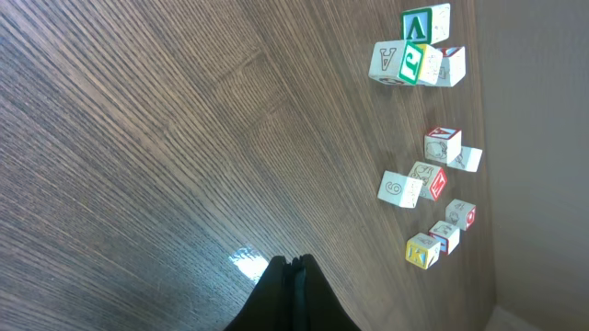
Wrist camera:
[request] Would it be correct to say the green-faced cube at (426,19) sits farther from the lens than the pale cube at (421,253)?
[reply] no
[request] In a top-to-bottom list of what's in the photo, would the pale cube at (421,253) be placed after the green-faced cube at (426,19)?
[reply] yes
